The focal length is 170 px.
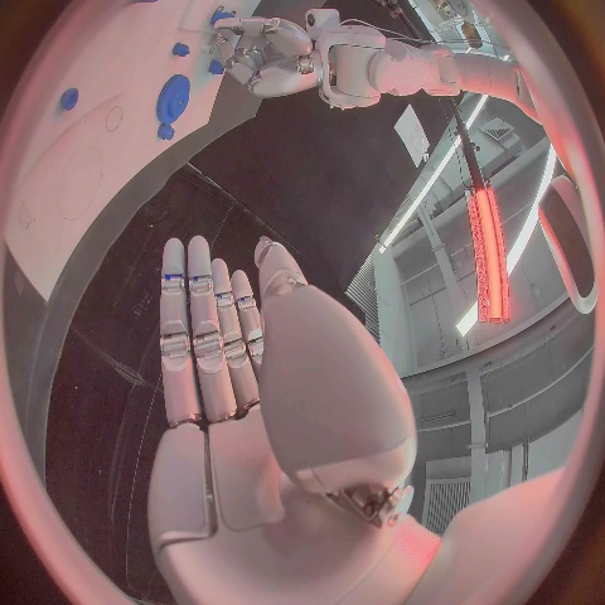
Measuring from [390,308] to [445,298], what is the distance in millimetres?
1015

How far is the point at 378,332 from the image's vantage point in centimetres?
164.5

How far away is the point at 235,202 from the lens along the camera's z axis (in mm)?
854

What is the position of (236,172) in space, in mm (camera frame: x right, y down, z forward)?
(-330, -563, 784)

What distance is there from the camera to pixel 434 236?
187.7 centimetres

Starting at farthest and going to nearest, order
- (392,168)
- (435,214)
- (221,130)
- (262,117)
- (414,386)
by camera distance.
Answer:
1. (435,214)
2. (414,386)
3. (392,168)
4. (262,117)
5. (221,130)

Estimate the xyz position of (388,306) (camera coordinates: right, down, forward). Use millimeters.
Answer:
(1158, 53, 1967)

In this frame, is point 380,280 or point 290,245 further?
point 380,280

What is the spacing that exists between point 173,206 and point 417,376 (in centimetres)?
254.0

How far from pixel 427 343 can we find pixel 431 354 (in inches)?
6.02

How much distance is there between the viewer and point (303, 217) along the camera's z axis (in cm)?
95.2

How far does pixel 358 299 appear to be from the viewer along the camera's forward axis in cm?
153.4

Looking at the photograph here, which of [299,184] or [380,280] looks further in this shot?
[380,280]

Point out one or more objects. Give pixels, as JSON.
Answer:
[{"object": "palm", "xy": [241, 417]}]

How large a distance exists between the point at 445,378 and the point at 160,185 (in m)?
2.404

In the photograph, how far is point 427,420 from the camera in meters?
1.638

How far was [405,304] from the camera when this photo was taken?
2.421 m

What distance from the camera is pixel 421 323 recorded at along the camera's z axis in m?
2.183
